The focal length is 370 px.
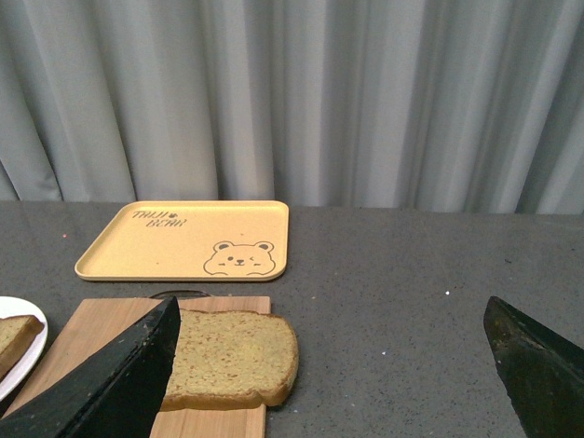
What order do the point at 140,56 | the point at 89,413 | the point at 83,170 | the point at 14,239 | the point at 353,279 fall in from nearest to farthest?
1. the point at 89,413
2. the point at 353,279
3. the point at 140,56
4. the point at 14,239
5. the point at 83,170

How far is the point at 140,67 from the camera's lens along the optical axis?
0.604m

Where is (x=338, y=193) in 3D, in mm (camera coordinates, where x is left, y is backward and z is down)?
(-94, -748, -51)

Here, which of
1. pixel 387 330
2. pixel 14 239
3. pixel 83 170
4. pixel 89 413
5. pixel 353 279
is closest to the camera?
pixel 89 413

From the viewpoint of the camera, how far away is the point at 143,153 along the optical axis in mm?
692

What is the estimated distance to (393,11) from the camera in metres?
0.567

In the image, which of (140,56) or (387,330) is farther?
(140,56)

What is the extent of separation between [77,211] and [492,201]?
80.8cm

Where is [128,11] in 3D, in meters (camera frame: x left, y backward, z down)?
(0.248, -0.561, -0.314)

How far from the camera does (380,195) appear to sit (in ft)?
2.361

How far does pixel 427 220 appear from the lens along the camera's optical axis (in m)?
0.682

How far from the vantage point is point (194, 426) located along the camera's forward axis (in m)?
0.332

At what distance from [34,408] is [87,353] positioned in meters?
0.403

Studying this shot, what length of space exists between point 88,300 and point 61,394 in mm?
474

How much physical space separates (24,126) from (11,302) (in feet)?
1.223

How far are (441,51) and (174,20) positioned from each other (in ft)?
1.413

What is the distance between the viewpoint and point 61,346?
411 millimetres

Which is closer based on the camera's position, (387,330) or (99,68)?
(387,330)

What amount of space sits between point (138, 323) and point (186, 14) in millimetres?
605

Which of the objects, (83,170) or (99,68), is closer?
(99,68)

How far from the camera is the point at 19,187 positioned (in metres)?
0.728

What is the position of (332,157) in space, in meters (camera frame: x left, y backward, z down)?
(-0.077, -0.695, -0.116)

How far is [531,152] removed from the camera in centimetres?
64.9
